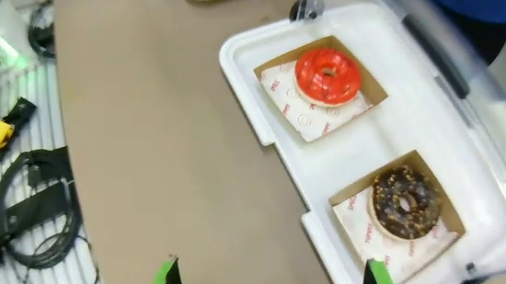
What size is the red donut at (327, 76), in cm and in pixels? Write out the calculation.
Physical size ≈ 8.9 cm
Edges: (295, 77), (360, 77)
Apparent size = 360 - 295 = 65 px
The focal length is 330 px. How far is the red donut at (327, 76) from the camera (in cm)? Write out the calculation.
Distance = focal length * physical size / apparent size = 330 * 8.9 / 65 = 45.2 cm
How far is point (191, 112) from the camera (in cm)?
44.4
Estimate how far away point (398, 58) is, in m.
0.484
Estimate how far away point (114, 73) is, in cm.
46.6
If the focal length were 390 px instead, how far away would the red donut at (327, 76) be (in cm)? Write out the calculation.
Distance = focal length * physical size / apparent size = 390 * 8.9 / 65 = 53.4 cm
